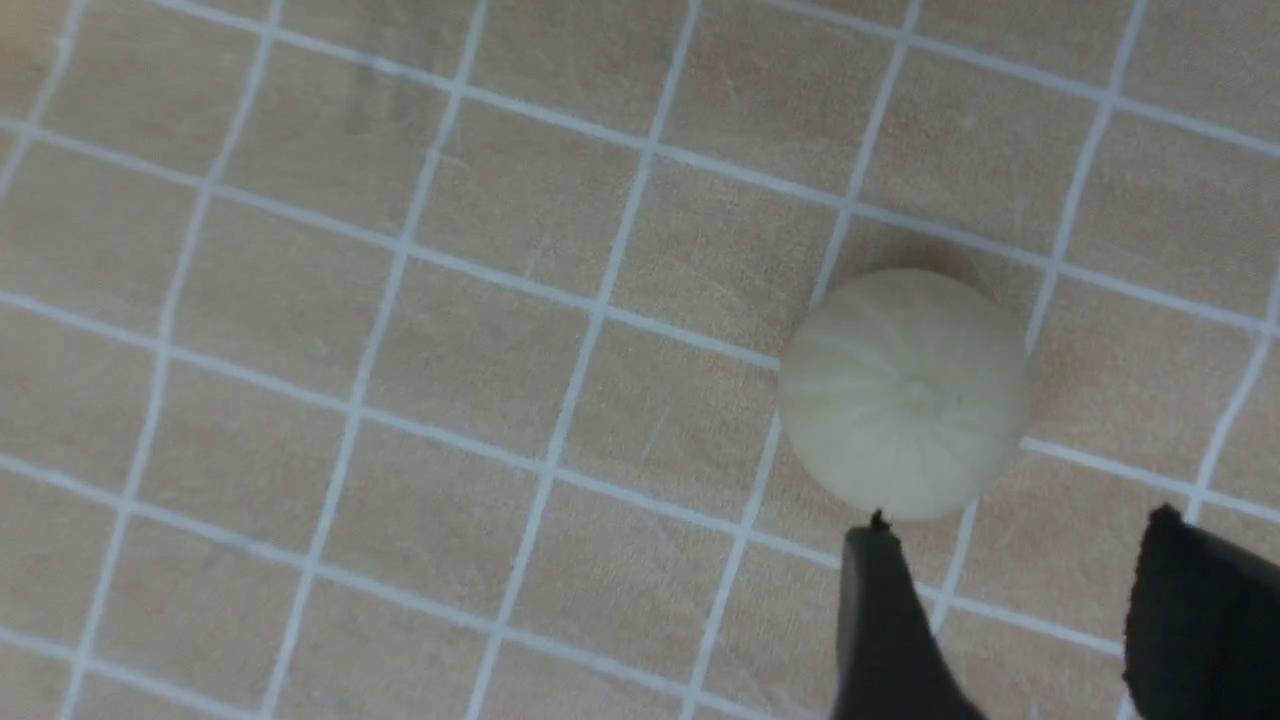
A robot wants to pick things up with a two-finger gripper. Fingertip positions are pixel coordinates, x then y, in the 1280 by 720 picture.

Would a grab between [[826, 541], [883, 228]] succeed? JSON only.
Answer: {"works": true}

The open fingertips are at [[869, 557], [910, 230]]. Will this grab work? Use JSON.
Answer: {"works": true}

